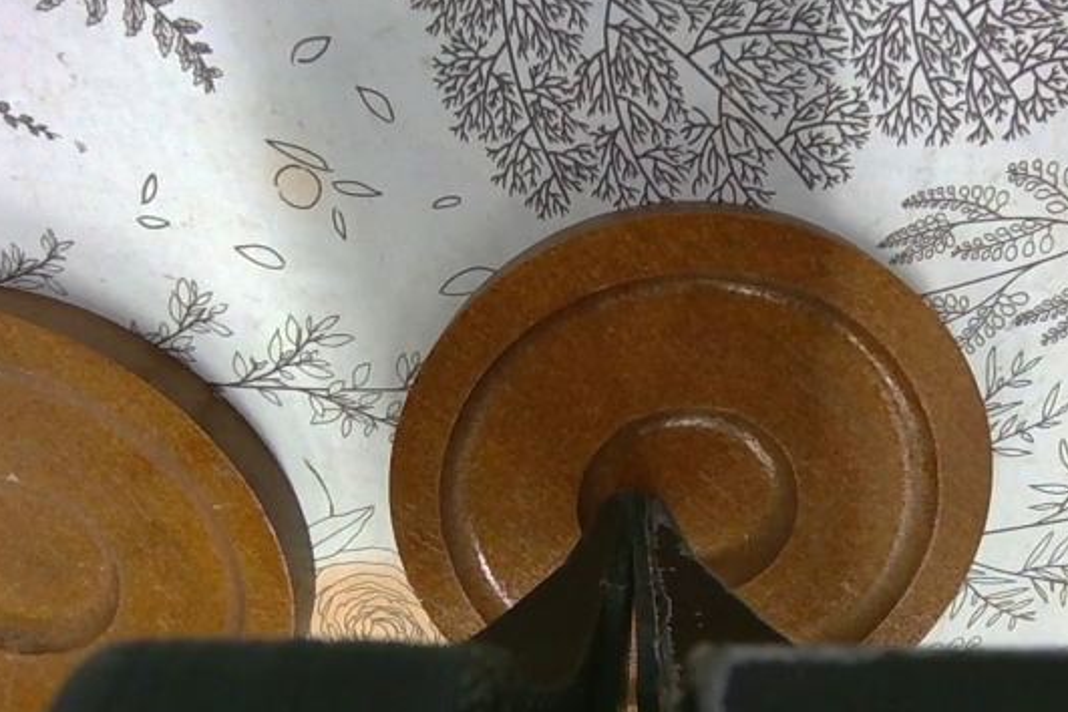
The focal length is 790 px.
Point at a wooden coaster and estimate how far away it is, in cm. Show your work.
Position in the image: (719, 361)
Edge pixels: (401, 419), (987, 428)
Size in the image = √((987 - 401)² + (428 - 419)²) = 586 px
Actual size ≈ 10.3 cm
Distance = focal length × actual size / size in the image = 790 × 10.3 / 586 = 13.9 cm
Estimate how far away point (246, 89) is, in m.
0.12
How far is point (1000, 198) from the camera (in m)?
0.13
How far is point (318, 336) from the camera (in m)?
0.14
